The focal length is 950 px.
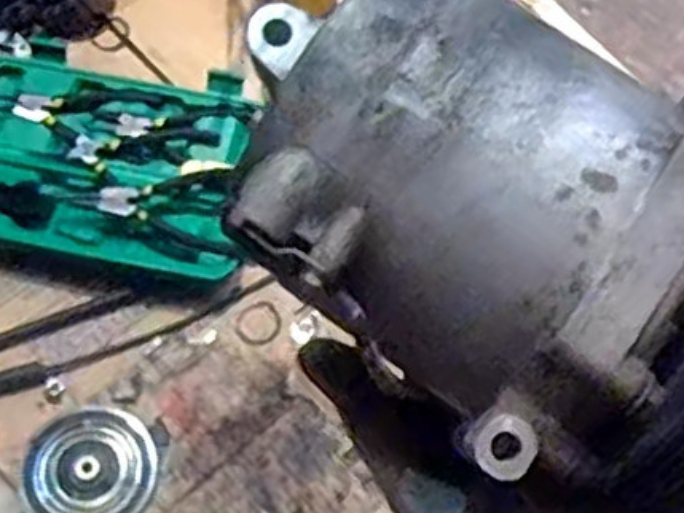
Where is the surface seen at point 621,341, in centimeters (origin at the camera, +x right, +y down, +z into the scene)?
(7.5, 2.3, 25.7)

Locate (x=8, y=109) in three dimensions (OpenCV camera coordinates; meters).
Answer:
(-0.334, -0.148, 0.956)

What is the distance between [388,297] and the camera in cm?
28.4

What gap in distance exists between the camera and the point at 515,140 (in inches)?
10.39

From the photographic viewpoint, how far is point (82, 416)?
2.704 ft

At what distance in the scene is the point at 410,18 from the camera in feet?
0.91

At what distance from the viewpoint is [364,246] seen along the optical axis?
10.91 inches

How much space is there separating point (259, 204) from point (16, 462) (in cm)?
61.7

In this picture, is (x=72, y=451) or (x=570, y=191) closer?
(x=570, y=191)

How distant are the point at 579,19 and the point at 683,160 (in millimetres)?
882

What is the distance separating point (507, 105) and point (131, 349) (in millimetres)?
651

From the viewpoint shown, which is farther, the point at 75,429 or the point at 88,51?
the point at 88,51

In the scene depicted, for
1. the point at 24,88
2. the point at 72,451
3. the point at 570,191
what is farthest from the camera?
the point at 24,88

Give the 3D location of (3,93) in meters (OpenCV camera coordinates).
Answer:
(-0.342, -0.166, 0.966)

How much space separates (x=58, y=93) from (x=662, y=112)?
79.6cm

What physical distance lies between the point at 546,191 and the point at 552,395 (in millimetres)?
62

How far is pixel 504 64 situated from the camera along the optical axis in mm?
272

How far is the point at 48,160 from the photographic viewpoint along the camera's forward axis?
92.3 centimetres

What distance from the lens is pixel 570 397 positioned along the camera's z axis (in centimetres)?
27.9

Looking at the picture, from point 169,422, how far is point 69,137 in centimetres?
30.5

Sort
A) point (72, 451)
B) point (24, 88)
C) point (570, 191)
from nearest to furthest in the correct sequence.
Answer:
1. point (570, 191)
2. point (72, 451)
3. point (24, 88)

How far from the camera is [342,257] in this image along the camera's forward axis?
0.27 meters

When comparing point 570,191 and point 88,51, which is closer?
point 570,191
